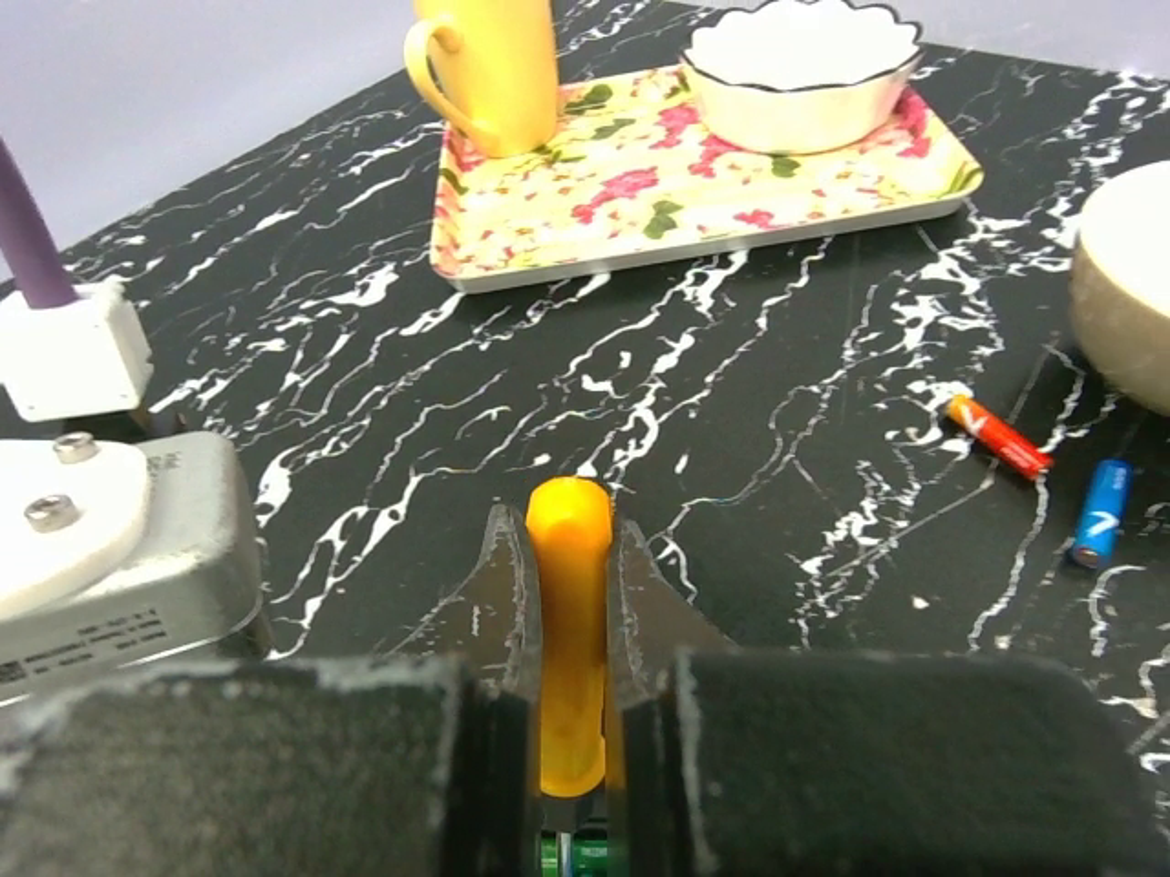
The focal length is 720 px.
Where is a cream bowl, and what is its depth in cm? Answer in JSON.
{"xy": [1119, 260], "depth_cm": 25.2}
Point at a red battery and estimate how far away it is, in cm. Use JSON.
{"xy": [1006, 443], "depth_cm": 26.9}
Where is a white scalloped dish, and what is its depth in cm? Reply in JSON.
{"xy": [774, 68], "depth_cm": 45.8}
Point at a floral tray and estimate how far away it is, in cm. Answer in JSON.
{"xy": [631, 187], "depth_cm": 42.8}
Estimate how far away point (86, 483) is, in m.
0.100
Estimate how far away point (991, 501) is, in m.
0.263
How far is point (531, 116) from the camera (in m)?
0.460
